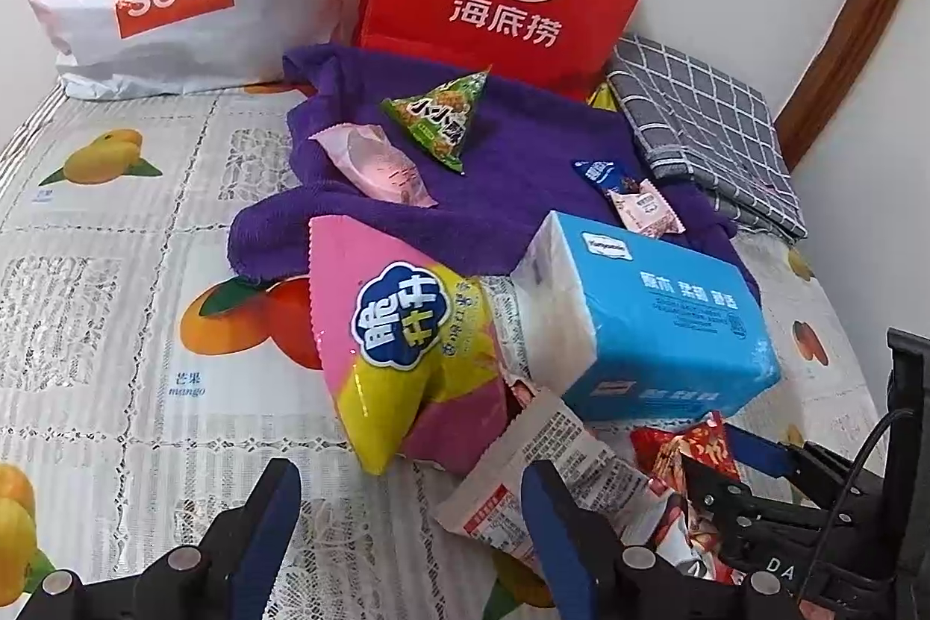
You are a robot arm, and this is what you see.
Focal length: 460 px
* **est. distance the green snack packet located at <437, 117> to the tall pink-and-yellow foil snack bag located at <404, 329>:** 189mm
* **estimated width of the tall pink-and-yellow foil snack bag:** 64mm
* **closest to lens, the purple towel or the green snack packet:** the green snack packet
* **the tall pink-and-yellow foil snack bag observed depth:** 155mm
